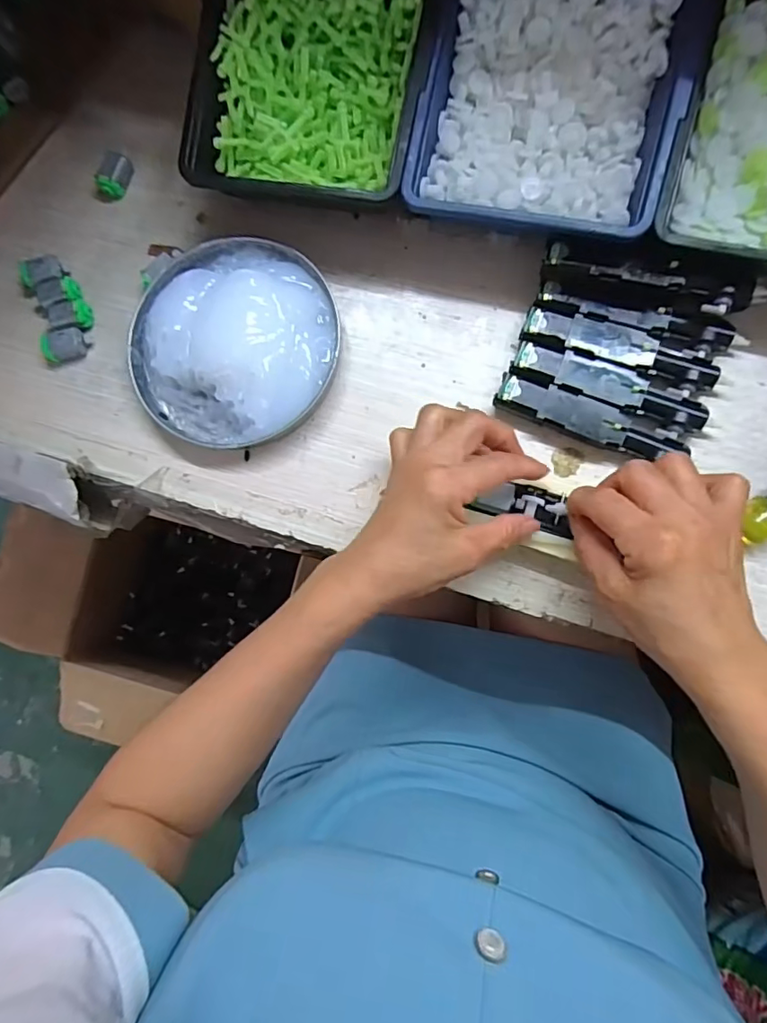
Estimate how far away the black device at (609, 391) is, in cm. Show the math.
Endpoints: (516, 353), (708, 417)
Actual span ≈ 12.8 cm
Span in pixels = √((708 − 516)² + (417 − 353)²) = 202 px
Focal length ≈ 540 px
Depth = focal length × actual span ÷ span in pixels = 540 × 12.8 ÷ 202 = 34.2 cm
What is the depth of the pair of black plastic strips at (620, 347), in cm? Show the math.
Endpoints: (526, 318), (719, 375)
Actual span ≈ 12.7 cm
Span in pixels = √((719 − 526)² + (375 − 318)²) = 201 px
Depth = focal length × actual span ÷ span in pixels = 540 × 12.7 ÷ 201 = 34.1 cm
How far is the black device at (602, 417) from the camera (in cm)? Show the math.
Endpoints: (500, 384), (688, 454)
Actual span ≈ 12.6 cm
Span in pixels = √((688 − 500)² + (454 − 384)²) = 201 px
Depth = focal length × actual span ÷ span in pixels = 540 × 12.6 ÷ 201 = 33.9 cm
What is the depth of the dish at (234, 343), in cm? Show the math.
Endpoints: (128, 343), (341, 343)
Actual span ≈ 14.4 cm
Span in pixels = 341 − 128 = 213 px
Depth = focal length × actual span ÷ span in pixels = 540 × 14.4 ÷ 213 = 36.5 cm
